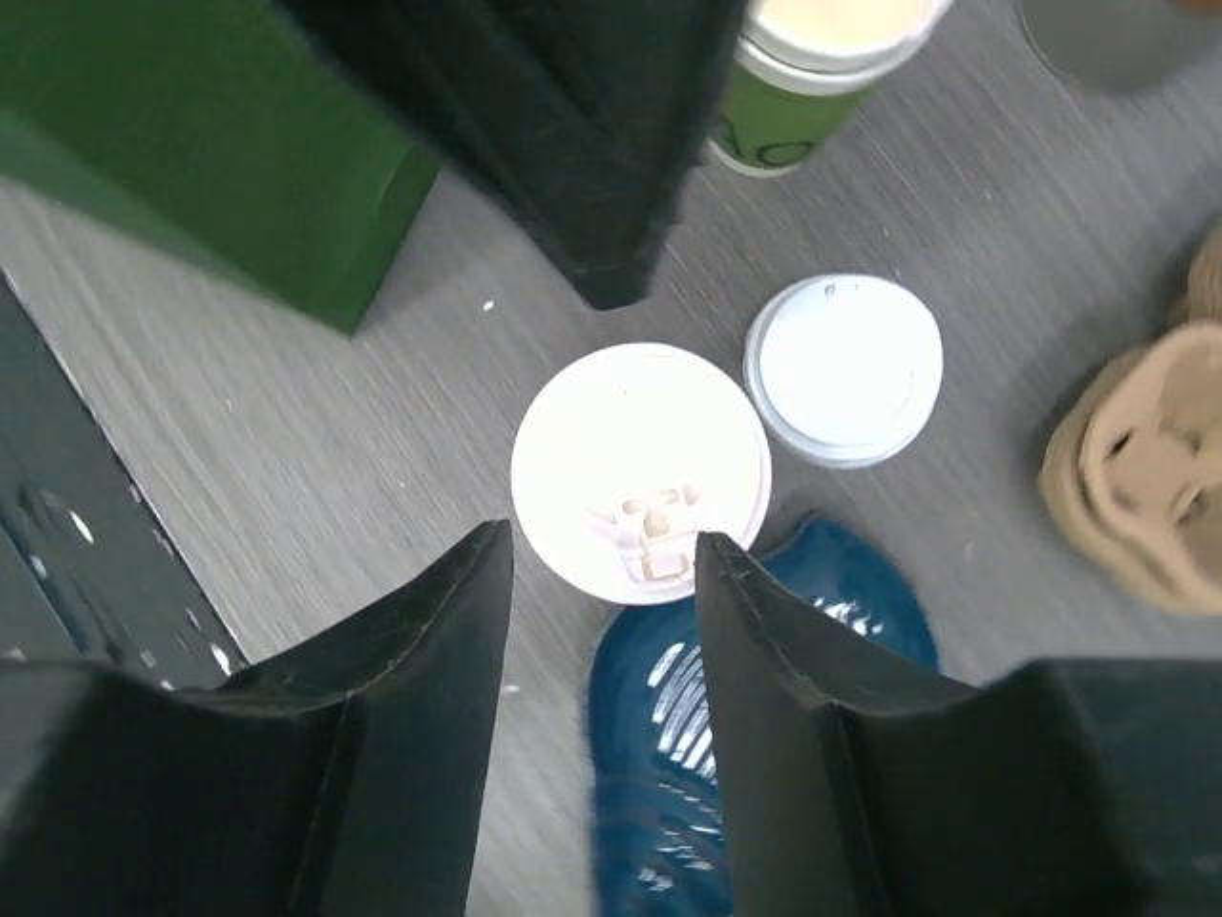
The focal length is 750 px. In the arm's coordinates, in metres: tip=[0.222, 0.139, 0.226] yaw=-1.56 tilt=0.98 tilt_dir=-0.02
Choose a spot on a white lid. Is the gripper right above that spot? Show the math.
White lid: at (642, 453)
Spot straight below the gripper: (591, 542)
Offset right in the picture ≈ 0.016 m
Offset up in the picture ≈ 0.030 m
Picture right, in the arm's axes = (cos(yaw), sin(yaw)) = (cos(-1.56), sin(-1.56)) = (0.011, -1.000)
Picture up, in the arm's axes = (-sin(yaw), cos(yaw)) = (1.000, 0.011)
Move = offset right × picture right + offset up × picture up = 0.016 × (0.011, -1.000) + 0.030 × (1.000, 0.011) = (0.030, -0.016) m
New position = tip + move = (0.222, 0.139) + (0.030, -0.016) = (0.252, 0.123) m
Distance to move = √(0.030² + (-0.016)²) = 0.034 m
Lined up (within 0.02 m)? 0.034 ≥ 0.02, so no
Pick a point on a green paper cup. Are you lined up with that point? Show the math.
Green paper cup: at (791, 90)
Spot straight below the gripper: (591, 542)
Offset right in the picture ≈ 0.074 m
Offset up in the picture ≈ 0.170 m
Picture right, in the arm's axes = (cos(yaw), sin(yaw)) = (cos(-1.56), sin(-1.56)) = (0.011, -1.000)
Picture up, in the arm's axes = (-sin(yaw), cos(yaw)) = (1.000, 0.011)
Move = offset right × picture right + offset up × picture up = 0.074 × (0.011, -1.000) + 0.170 × (1.000, 0.011) = (0.171, -0.072) m
New position = tip + move = (0.222, 0.139) + (0.171, -0.072) = (0.393, 0.067) m
Distance to move = √(0.171² + (-0.072)²) = 0.186 m
Lined up (within 0.02 m)? 0.186 ≥ 0.02, so no
